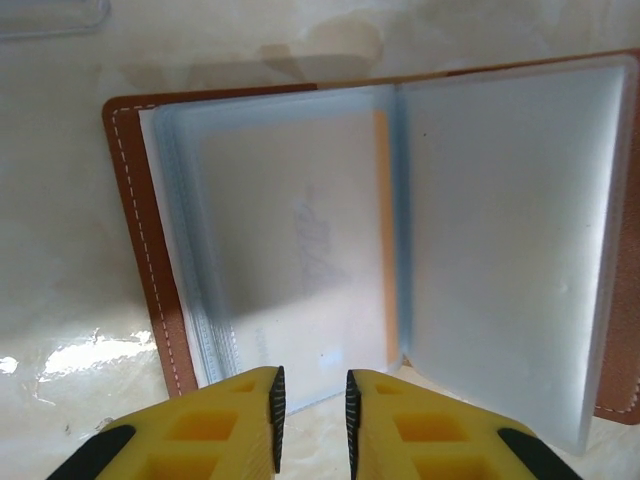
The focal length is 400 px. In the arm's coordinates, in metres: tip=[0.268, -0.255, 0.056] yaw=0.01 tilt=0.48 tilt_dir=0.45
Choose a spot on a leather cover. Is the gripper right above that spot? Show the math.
Leather cover: pixel (618, 405)
Spot straight below the gripper: (275, 334)
Error right in the image: about 0.088 m
Error up in the image: about -0.018 m
Image right, in the arm's axes = (cos(yaw), sin(yaw)) = (cos(0.01), sin(0.01)) = (1.000, 0.010)
Image up, in the arm's axes = (-sin(yaw), cos(yaw)) = (-0.010, 1.000)
Move = error right * image right + error up * image up = 0.088 * (1.000, 0.010) + (-0.018) * (-0.010, 1.000) = (0.088, -0.017) m
New position = tip + move = (0.268, -0.255) + (0.088, -0.017) = (0.356, -0.272) m
Length of the move = sqrt(0.088^2 + (-0.017)^2) = 0.090 m
Lined up (within 0.02 m)? 0.090 >= 0.02, so no
